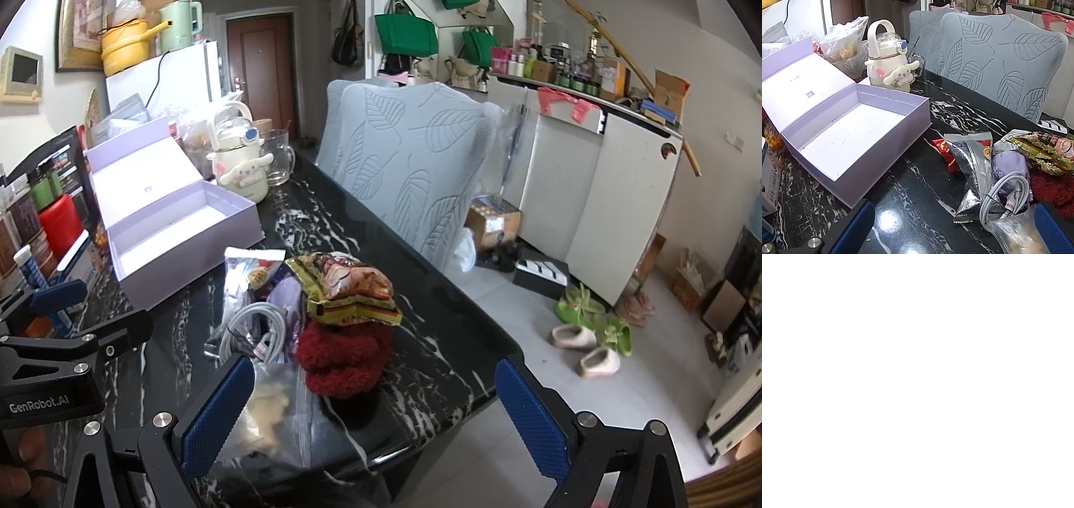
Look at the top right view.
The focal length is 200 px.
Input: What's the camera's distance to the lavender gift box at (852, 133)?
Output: 38.4cm
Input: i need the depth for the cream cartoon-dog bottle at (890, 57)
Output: 39.8cm
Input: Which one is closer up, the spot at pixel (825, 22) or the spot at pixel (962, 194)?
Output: the spot at pixel (962, 194)
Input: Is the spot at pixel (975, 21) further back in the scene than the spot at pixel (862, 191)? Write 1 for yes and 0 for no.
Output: 1
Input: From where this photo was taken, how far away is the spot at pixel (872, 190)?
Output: 26.9cm
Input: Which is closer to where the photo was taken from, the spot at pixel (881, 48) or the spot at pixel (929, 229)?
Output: the spot at pixel (929, 229)
